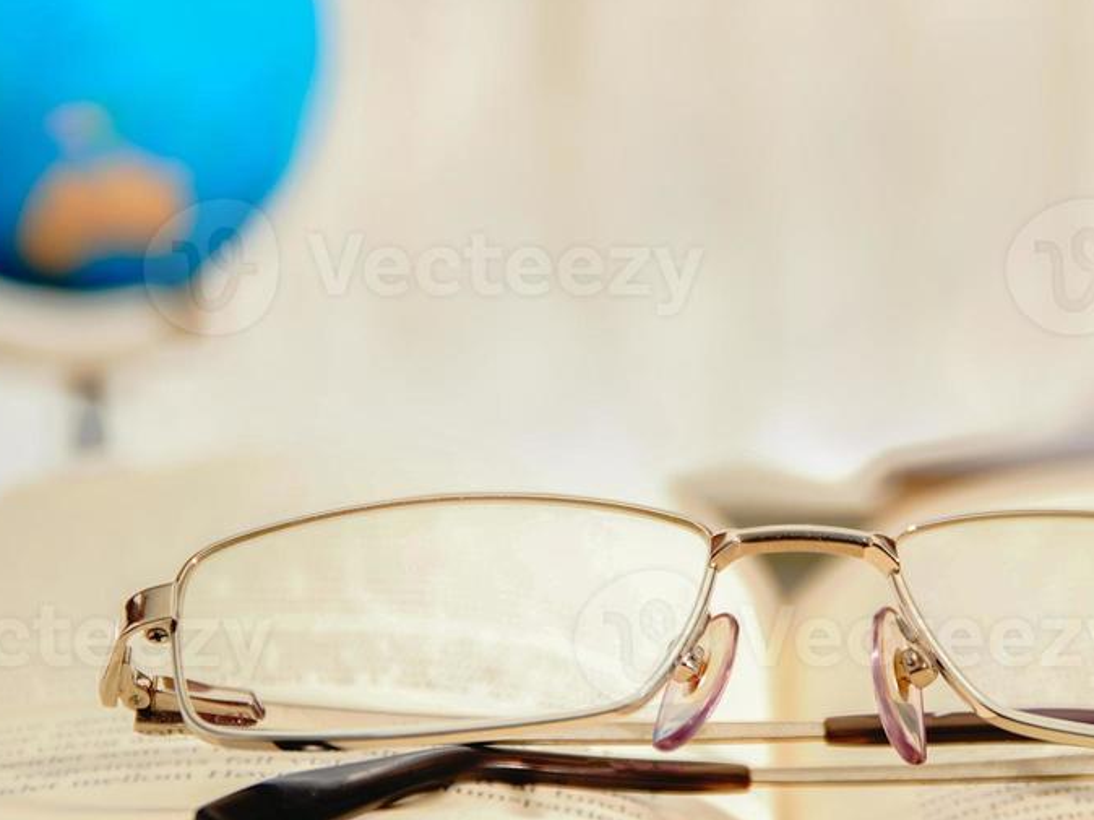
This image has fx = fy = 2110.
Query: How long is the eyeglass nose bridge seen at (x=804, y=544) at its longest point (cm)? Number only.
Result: 1.8
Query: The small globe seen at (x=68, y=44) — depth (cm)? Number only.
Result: 38.6
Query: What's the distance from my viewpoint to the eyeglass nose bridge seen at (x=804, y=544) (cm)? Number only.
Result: 21.8
